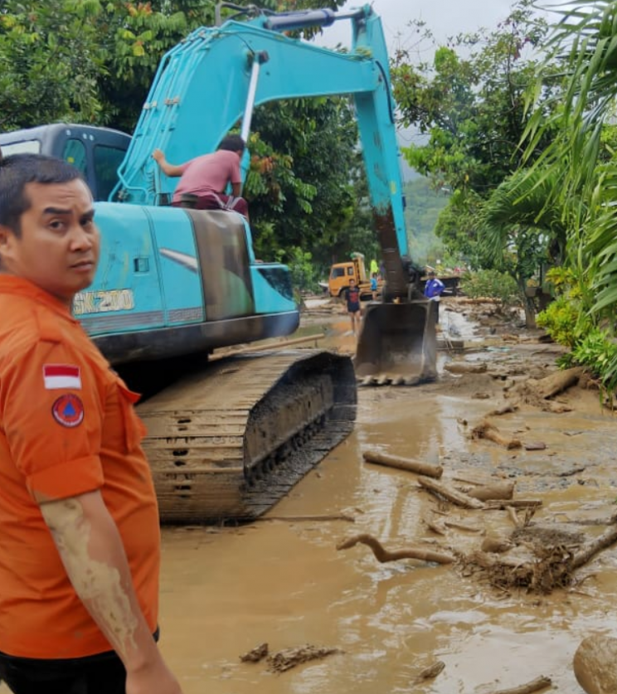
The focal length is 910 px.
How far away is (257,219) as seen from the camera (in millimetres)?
16204

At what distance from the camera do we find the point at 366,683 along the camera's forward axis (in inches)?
133

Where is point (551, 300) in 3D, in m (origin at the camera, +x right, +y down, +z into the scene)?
(4.59, -0.87, 17.31)

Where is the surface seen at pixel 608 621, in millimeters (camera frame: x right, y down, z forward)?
(1275, 1167, 3811)

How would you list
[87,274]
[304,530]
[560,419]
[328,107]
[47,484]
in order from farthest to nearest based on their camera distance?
[328,107] > [560,419] > [304,530] > [87,274] > [47,484]

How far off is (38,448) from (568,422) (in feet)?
25.3

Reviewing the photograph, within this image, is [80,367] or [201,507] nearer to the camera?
[80,367]

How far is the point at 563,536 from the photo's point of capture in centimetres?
495

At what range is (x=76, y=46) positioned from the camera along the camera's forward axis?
11.4 m

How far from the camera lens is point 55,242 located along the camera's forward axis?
5.75 feet

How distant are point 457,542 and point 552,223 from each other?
8368mm

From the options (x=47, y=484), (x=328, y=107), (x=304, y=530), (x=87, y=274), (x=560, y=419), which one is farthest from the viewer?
(x=328, y=107)

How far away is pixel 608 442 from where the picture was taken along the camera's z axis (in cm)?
756

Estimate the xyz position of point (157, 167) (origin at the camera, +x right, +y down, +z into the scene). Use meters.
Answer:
(-1.07, -1.27, 6.50)

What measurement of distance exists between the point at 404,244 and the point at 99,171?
5.80 m

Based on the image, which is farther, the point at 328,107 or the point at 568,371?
the point at 328,107

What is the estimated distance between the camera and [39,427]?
1.51 meters

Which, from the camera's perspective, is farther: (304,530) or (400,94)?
(400,94)

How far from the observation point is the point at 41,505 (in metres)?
1.54

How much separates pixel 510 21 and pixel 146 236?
12.4 meters

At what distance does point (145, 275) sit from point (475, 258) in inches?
836

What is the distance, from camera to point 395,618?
3.98 m

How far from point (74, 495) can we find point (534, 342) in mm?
15362
